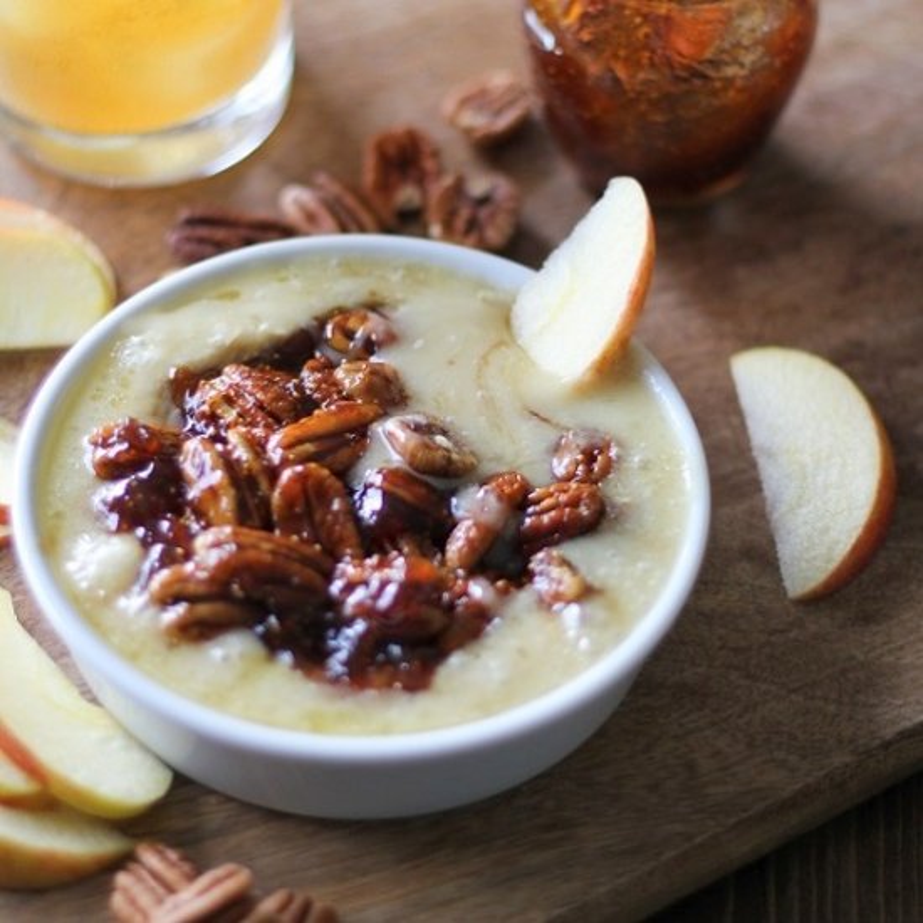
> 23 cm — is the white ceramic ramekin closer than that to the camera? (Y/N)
N
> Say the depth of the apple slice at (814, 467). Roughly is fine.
Around 54 cm
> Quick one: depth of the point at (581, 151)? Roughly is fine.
Around 60 cm
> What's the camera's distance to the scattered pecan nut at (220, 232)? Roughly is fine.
Around 58 cm
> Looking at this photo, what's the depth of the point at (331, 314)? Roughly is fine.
Around 52 cm
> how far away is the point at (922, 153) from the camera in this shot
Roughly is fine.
Around 62 cm
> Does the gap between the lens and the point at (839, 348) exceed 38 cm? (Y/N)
Y
